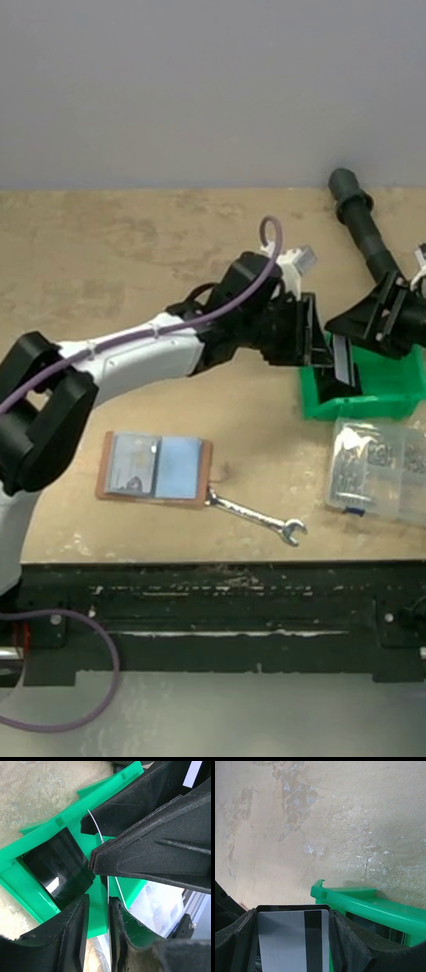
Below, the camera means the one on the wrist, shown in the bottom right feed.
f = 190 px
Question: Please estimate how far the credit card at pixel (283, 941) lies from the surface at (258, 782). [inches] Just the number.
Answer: 15.4

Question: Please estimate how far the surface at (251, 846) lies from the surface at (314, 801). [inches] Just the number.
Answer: 8.5

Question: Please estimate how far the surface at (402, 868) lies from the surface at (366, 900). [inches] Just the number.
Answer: 1.9

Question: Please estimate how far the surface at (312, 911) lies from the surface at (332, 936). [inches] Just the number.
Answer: 0.8

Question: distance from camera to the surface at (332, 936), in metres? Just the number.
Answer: 0.127

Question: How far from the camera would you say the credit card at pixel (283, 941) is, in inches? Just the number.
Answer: 5.3

